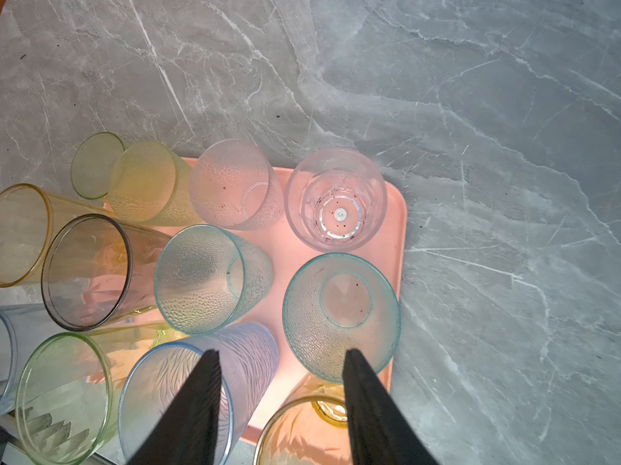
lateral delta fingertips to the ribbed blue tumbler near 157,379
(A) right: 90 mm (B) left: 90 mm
(B)
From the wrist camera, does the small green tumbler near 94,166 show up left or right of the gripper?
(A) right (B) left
(B)
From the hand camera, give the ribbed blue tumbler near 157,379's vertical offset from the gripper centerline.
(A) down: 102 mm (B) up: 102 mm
(A)
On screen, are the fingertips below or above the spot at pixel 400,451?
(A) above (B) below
(A)
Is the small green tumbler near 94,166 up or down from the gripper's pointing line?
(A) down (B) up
(A)
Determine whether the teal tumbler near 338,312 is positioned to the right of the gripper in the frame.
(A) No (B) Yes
(B)
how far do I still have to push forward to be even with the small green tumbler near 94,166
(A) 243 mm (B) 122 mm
(A)
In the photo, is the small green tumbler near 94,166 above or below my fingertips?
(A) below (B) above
(B)
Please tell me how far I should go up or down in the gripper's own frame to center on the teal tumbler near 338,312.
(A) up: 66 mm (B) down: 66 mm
(B)
